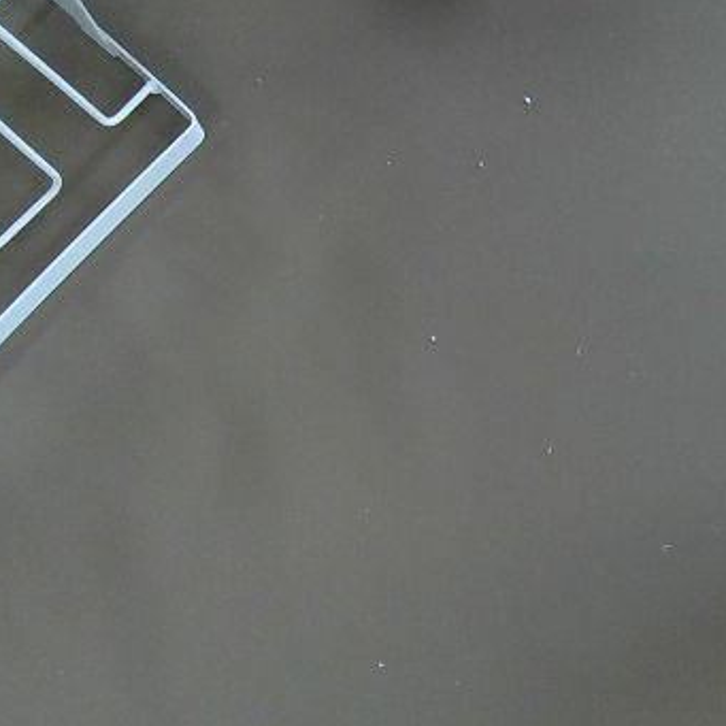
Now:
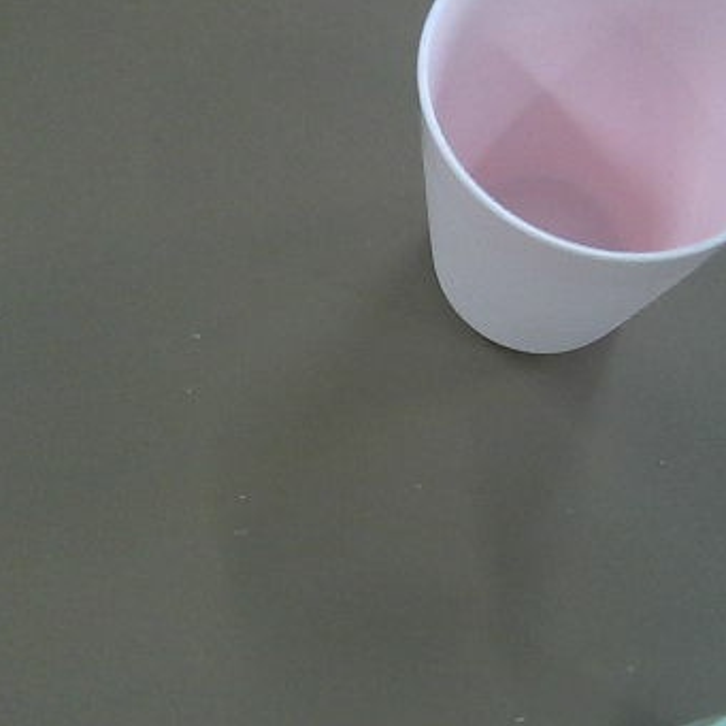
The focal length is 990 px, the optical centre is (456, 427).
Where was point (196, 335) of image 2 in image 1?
out of view
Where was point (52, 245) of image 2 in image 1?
[698, 499]
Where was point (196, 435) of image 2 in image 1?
out of view
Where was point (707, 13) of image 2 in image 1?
out of view
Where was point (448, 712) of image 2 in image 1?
out of view
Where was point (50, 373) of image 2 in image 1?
[706, 587]
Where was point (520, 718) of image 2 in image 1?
out of view
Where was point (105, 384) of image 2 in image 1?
out of view
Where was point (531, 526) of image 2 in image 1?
out of view
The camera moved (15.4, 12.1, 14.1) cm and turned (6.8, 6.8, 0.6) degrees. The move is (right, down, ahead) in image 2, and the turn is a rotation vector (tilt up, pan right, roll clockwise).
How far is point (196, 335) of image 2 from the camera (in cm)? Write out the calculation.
Same point in image 1: out of view, so can't triangulate
Estimated depth ≈ 25.3 cm
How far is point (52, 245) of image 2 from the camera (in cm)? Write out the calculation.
Same point in image 1: (698, 499)
Lens distortion: small
With the camera's turn undone = (698, 499) rotated by (-6.8, -6.8, -0.6) degrees = (580, 614)
Parallax in x = 580 − 52 = 528 px
Pixels from centre = 580 − 456 = 124 px
Depth = (focal length × move right − pixels from centre × move ahead) ÷ parallax = (990 × 15.4 − 124 × 14.1) ÷ 528 = (15246 − 1748.4) ÷ 528 = 13497.6 ÷ 528 = 25.6 cm
